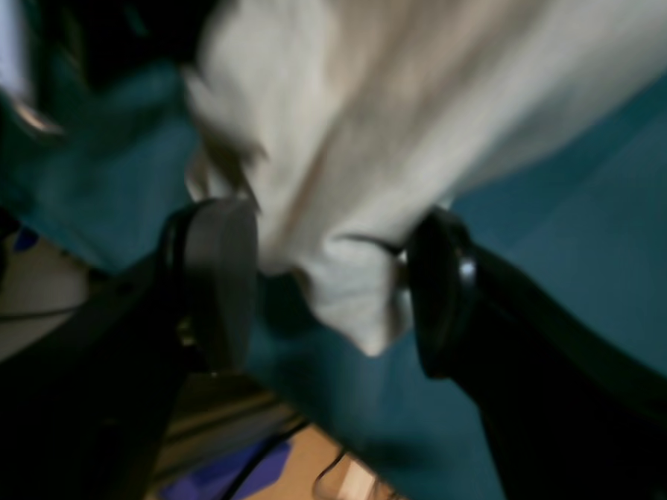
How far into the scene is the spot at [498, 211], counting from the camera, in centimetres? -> 15.8 cm
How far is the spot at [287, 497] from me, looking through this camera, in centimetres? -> 101.3 cm
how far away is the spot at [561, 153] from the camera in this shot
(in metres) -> 0.148 m
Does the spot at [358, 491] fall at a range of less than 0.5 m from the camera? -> no
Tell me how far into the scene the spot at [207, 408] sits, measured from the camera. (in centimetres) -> 32.3 cm
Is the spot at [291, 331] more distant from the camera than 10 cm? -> yes
